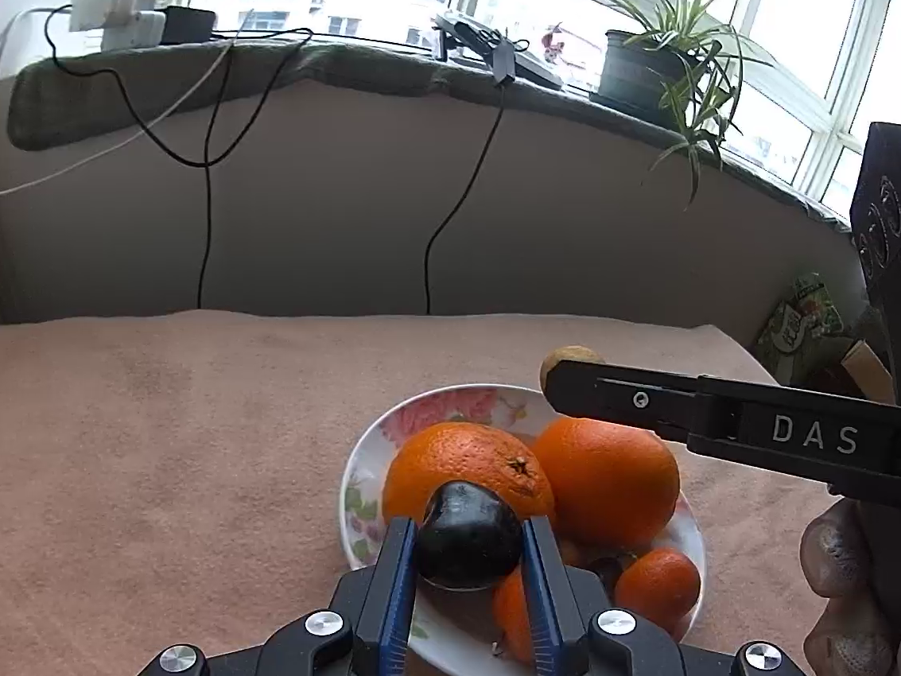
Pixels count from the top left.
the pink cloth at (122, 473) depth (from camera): 20 cm.
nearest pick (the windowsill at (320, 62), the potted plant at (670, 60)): The windowsill.
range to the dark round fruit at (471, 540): 11 cm.
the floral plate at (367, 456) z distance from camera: 22 cm.
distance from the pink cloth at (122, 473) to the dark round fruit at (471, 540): 20 cm.
